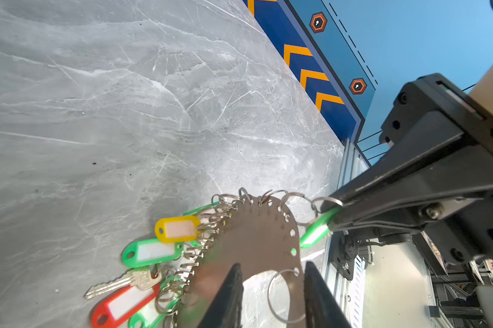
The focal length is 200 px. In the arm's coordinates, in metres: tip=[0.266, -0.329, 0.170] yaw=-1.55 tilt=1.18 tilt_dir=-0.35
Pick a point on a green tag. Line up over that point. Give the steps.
Green tag: pixel (316, 231)
Going straight down, the gripper lands at: (195, 283)
Offset right in the image ≈ 0.025 m
Offset up in the image ≈ 0.021 m
Image right, in the arm's axes = (cos(yaw), sin(yaw)) = (cos(-1.55), sin(-1.55)) = (0.021, -1.000)
Image up, in the arm's axes = (-sin(yaw), cos(yaw)) = (1.000, 0.021)
Move = offset right × image right + offset up × image up = 0.025 × (0.021, -1.000) + 0.021 × (1.000, 0.021) = (0.022, -0.025) m
New position = tip + move = (0.266, -0.329) + (0.022, -0.025) = (0.288, -0.354) m
Distance to move = √(0.022² + (-0.025)²) = 0.033 m
Lined up to begin with (within 0.02 m)? 0.033 ≥ 0.02, so no
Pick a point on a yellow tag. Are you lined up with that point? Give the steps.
Yellow tag: pixel (175, 230)
Going straight down, the gripper lands at: (195, 283)
Offset right in the image ≈ -0.006 m
Offset up in the image ≈ 0.044 m
Image right, in the arm's axes = (cos(yaw), sin(yaw)) = (cos(-1.55), sin(-1.55)) = (0.021, -1.000)
Image up, in the arm's axes = (-sin(yaw), cos(yaw)) = (1.000, 0.021)
Move = offset right × image right + offset up × image up = -0.006 × (0.021, -1.000) + 0.044 × (1.000, 0.021) = (0.044, 0.007) m
New position = tip + move = (0.266, -0.329) + (0.044, 0.007) = (0.310, -0.322) m
Distance to move = √(0.044² + 0.007²) = 0.045 m
Lined up (within 0.02 m)? 0.045 ≥ 0.02, so no
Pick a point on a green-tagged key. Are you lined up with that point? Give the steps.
Green-tagged key: pixel (146, 252)
Going straight down, the gripper lands at: (195, 283)
Offset right in the image ≈ -0.020 m
Offset up in the image ≈ 0.026 m
Image right, in the arm's axes = (cos(yaw), sin(yaw)) = (cos(-1.55), sin(-1.55)) = (0.021, -1.000)
Image up, in the arm's axes = (-sin(yaw), cos(yaw)) = (1.000, 0.021)
Move = offset right × image right + offset up × image up = -0.020 × (0.021, -1.000) + 0.026 × (1.000, 0.021) = (0.026, 0.021) m
New position = tip + move = (0.266, -0.329) + (0.026, 0.021) = (0.292, -0.308) m
Distance to move = √(0.026² + 0.021²) = 0.033 m
Lined up (within 0.02 m)? 0.033 ≥ 0.02, so no
